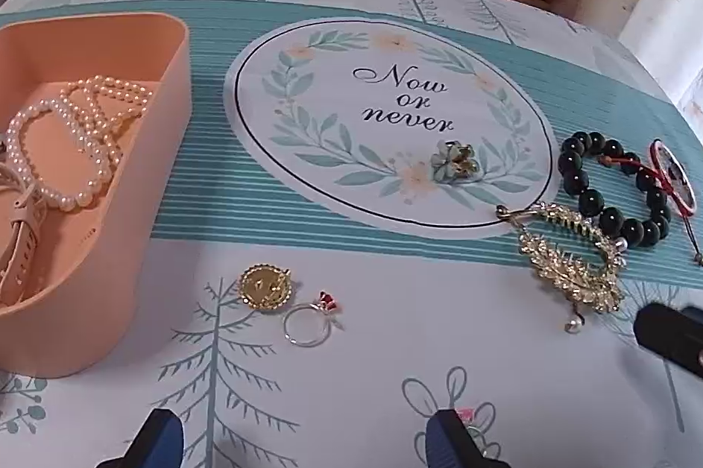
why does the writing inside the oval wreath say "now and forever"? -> it doesn't, it says "now or never".
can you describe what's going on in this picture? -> various pieces of jewelry are spread out on a patterned tablecloth with teal stripes and plant drawings. a peachy pink container on the left holds pearly beads and what looks like a watch strap. dark gripper parts show at the bottom and right edges.
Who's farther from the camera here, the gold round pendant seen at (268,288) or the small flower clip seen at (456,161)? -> the small flower clip
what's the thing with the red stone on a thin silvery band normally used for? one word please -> adornment
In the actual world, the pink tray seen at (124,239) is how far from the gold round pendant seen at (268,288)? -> 56 mm
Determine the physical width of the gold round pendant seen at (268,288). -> 21 mm
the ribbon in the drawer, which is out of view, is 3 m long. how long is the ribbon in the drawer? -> 3 m long
